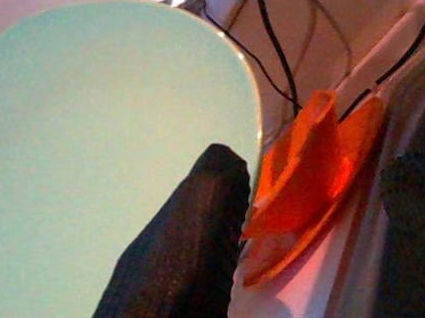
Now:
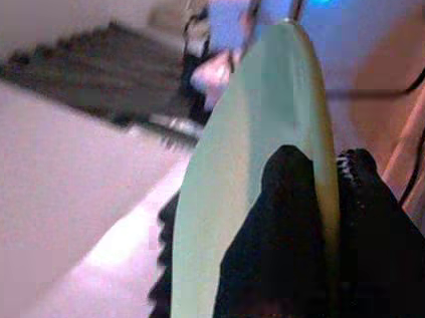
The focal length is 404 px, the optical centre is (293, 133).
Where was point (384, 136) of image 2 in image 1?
[391, 2]
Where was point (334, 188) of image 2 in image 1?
on the gripper
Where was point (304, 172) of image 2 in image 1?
on the gripper
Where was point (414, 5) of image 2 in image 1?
out of view
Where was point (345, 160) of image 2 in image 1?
on the gripper
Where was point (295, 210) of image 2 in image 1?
on the gripper
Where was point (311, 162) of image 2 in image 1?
on the gripper
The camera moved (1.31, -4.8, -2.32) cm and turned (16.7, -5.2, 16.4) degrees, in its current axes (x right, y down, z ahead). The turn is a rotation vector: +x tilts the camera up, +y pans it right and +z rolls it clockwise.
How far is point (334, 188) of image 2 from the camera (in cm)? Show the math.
Match in image 1: it moves with the camera, so can't triangulate
Estimated depth ≈ 7.5 cm
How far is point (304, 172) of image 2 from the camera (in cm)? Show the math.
Match in image 1: it moves with the camera, so can't triangulate
Estimated depth ≈ 7.9 cm
